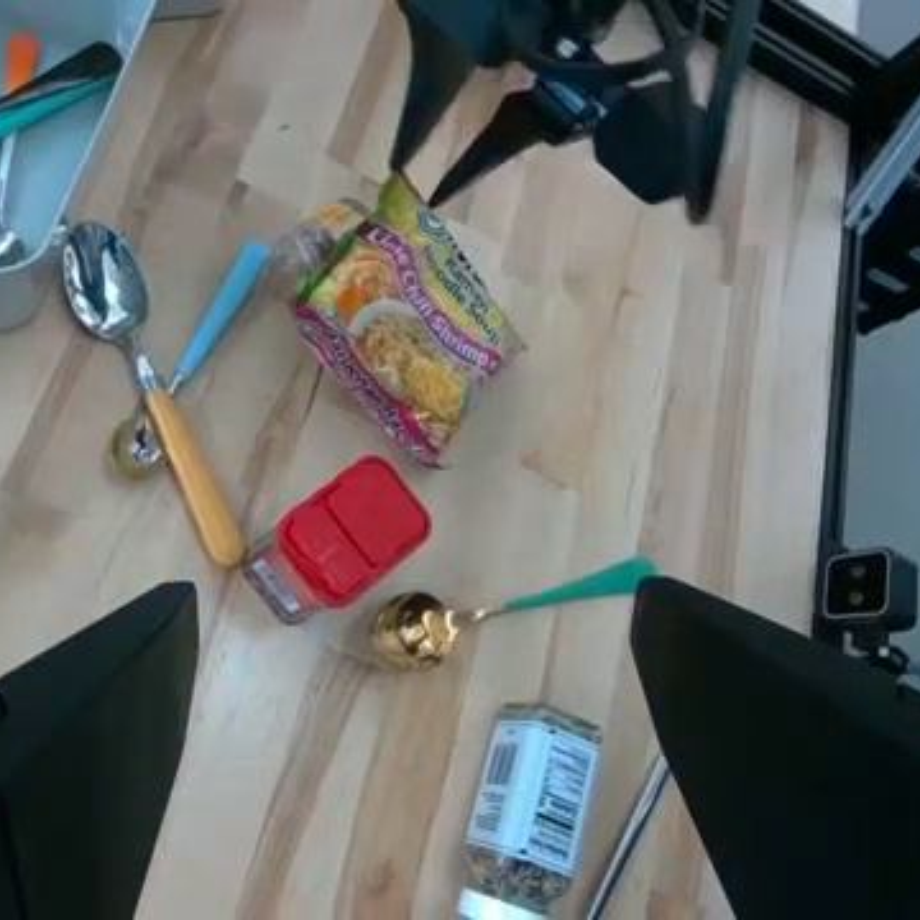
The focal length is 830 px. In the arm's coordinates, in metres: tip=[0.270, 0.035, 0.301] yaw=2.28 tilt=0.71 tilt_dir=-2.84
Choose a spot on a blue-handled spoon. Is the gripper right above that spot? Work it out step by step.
Blue-handled spoon: at (215, 305)
Where the gripper would land: (156, 688)
Error right in the image ≈ 0.017 m
Error up in the image ≈ 0.204 m
Image right, in the arm's axes = (cos(yaw), sin(yaw)) = (cos(2.28), sin(2.28)) = (-0.651, 0.759)
Image up, in the arm's axes = (-sin(yaw), cos(yaw)) = (-0.759, -0.651)
Move = error right × image right + error up × image up = 0.017 × (-0.651, 0.759) + 0.204 × (-0.759, -0.651) = (-0.166, -0.120) m
Goal = tip + move = (0.270, 0.035) + (-0.166, -0.120) = (0.104, -0.085) m
Length of the move = √((-0.166)² + (-0.120)²) = 0.205 m
Lined up (within 0.02 m)? 0.205 ≥ 0.02, so no
